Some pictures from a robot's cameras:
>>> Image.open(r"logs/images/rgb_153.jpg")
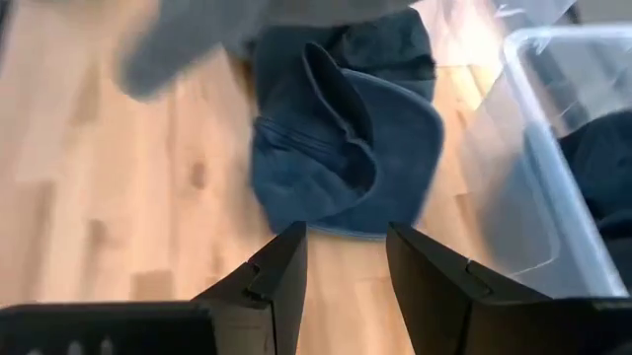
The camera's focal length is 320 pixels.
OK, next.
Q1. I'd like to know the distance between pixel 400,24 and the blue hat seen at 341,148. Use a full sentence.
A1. The distance from pixel 400,24 to the blue hat seen at 341,148 is 0.161 meters.

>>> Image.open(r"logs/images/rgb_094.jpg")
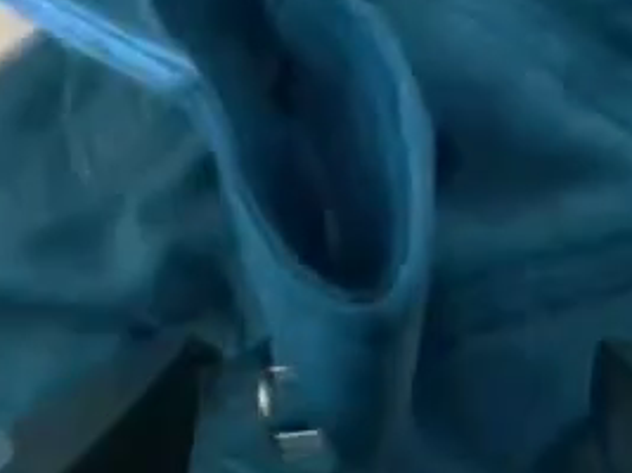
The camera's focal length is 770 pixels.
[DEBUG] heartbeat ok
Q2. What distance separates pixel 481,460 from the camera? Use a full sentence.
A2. The camera sees pixel 481,460 at a depth of 0.135 meters.

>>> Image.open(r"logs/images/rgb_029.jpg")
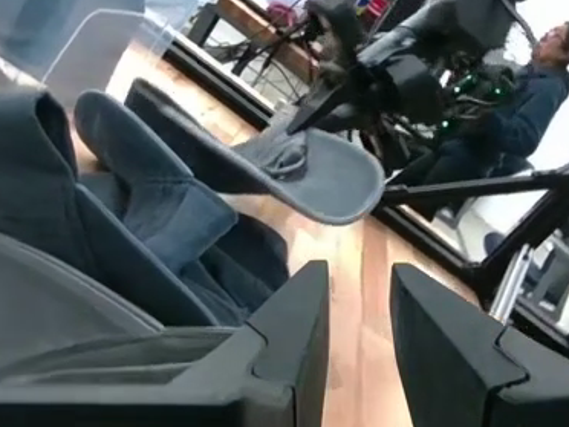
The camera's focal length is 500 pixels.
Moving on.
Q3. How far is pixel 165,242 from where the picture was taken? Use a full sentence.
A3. Measured from the camera, pixel 165,242 is 0.309 meters away.

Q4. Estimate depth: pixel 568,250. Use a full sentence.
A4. Looking through the camera, pixel 568,250 is about 2.812 meters away.

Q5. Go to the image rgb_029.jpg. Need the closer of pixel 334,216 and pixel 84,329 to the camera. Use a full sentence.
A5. Of pixel 334,216 and pixel 84,329, the lower depth value goes to pixel 84,329.

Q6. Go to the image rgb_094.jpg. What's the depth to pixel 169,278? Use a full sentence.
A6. As far as I can tell, pixel 169,278 is 0.173 meters from the camera.

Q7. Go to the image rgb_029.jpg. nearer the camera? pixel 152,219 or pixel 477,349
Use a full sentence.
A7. Of pixel 152,219 and pixel 477,349, nearest the camera position is pixel 477,349.

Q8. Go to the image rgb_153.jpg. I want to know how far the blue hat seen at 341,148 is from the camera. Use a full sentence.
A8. As far as I can tell, the blue hat seen at 341,148 is 0.367 meters from the camera.

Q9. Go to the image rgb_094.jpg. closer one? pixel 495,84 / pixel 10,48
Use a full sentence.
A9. Looking at pixel 495,84 and pixel 10,48, the camera sits closer to pixel 495,84.

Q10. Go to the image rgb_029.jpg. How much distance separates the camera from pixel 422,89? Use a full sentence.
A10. Along the camera's viewing axis, pixel 422,89 is 0.429 meters out.

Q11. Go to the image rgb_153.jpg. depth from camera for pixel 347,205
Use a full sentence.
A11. Measured from the camera, pixel 347,205 is 0.338 meters away.

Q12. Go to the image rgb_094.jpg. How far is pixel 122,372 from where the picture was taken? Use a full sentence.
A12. In camera coordinates, pixel 122,372 has a depth of 0.090 meters.

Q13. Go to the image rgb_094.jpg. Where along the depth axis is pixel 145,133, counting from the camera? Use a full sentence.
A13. The range from the camera to pixel 145,133 is 0.188 meters.

